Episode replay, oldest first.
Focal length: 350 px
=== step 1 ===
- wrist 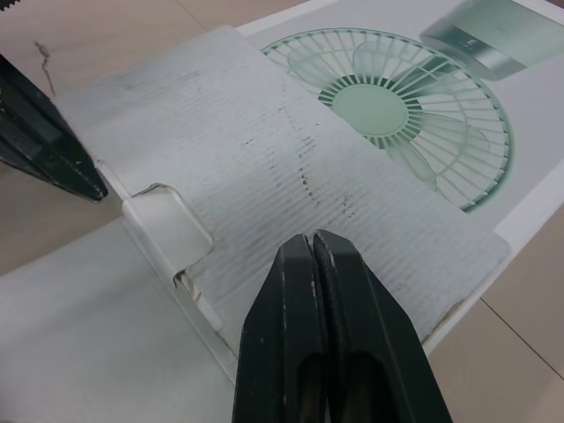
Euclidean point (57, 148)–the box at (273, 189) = 0.10m
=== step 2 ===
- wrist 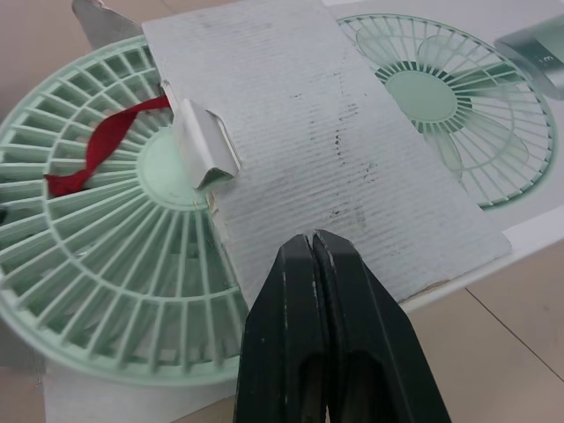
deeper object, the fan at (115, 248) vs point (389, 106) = point (389, 106)
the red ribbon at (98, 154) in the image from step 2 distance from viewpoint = 0.12m
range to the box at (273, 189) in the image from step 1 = 0.12m
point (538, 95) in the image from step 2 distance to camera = 0.15m
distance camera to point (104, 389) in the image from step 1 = 0.15m
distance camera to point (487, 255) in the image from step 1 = 0.10m
